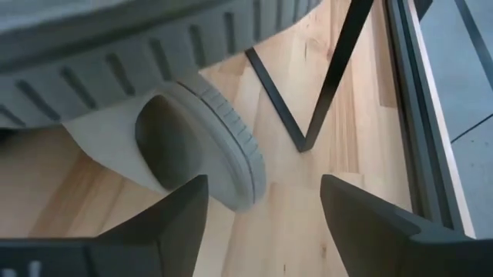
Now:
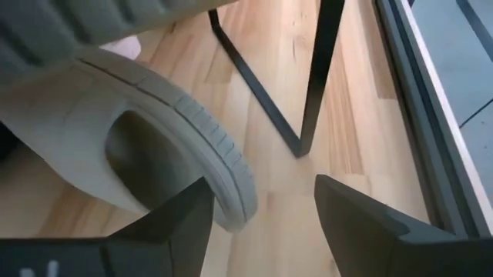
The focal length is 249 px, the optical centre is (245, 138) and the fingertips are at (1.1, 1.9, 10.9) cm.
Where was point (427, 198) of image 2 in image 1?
[414, 199]
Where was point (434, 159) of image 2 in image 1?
[424, 167]
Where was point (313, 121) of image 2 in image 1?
[321, 120]
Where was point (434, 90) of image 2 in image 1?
[432, 104]
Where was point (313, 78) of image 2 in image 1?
[328, 78]
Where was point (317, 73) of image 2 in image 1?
[331, 76]
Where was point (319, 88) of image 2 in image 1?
[331, 89]
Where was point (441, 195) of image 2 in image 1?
[427, 198]
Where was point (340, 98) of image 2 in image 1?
[344, 102]
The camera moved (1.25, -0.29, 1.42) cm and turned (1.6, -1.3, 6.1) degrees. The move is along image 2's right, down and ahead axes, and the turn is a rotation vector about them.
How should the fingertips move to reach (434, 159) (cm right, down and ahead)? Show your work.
Same point in image 1: (424, 167)
Lens distortion: small
Corrected for the turn = (424, 167) rotated by (-1.6, 1.3, -6.1) degrees = (436, 155)
Shift in y = 155 - 159 = -4 px, too small to triangulate
Depth by eye ≈ 17.7 cm
Right of the camera ≈ 13.6 cm
Down from the camera ≈ 1.5 cm
Offset = (right, down, depth) - fingertips = (13.6, 1.5, 17.7) - (1.1, 1.9, 10.9) = (12.5, -0.4, 6.8) cm
Is that point where the fingertips would close? no
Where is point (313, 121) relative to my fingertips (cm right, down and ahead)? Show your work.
Same point in image 1: (321, 120)
Lens distortion: small
Corrected for the turn = (321, 120) rotated by (-1.6, 1.3, -6.1) degrees = (325, 119)
Shift in x = 325 - 313 = 12 px
Pixels from centre = 325 - 245 = 80 px
Depth = (focal length · move right - pixels from centre · move ahead) / shift = (249 · 1.25 - 80 · 1.42) / 12 = (311.25 - 113.6) / 12 = 197.65 / 12 = 16.5 cm
Right of the camera = (x - centre x) · depth / focal length = (313 - 245) · 16.5 / 249 = 4.5 cm
Down from the camera = (y - centre y) · depth / focal length = (121 - 138) · 16.5 / 249 = -1.1 cm
Offset = (right, down, depth) - fingertips = (4.5, -1.1, 16.5) - (1.1, 1.9, 10.9) = (3.4, -3.0, 5.6) cm
Is that point where the fingertips would close? no
